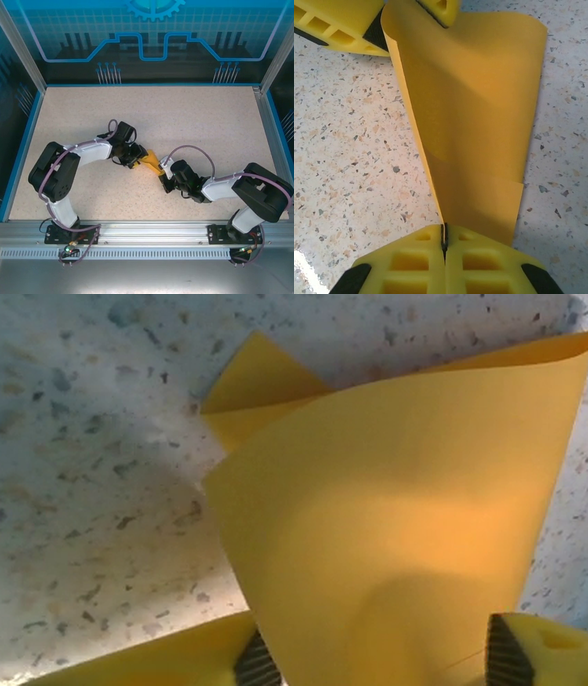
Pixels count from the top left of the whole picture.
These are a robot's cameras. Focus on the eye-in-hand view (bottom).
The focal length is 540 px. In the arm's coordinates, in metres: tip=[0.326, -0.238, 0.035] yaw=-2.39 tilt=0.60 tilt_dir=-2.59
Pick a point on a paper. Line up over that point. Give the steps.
Paper: at (405, 509)
Going straight down, the gripper lands at: (358, 604)
Offset right in the image ≈ 0.013 m
Offset up in the image ≈ 0.014 m
Image right, in the arm's axes = (cos(yaw), sin(yaw)) = (cos(-2.39), sin(-2.39)) = (-0.731, -0.683)
Image up, in the arm's axes = (-sin(yaw), cos(yaw)) = (0.683, -0.731)
Move = offset right * image right + offset up * image up = 0.013 * (-0.731, -0.683) + 0.014 * (0.683, -0.731) = (0.000, -0.019) m
New position = tip + move = (0.326, -0.238) + (0.000, -0.019) = (0.326, -0.257) m
Length of the move = sqrt(0.000^2 + (-0.019)^2) = 0.019 m
Lined up already (within 0.02 m)? 0.019 < 0.02, so yes
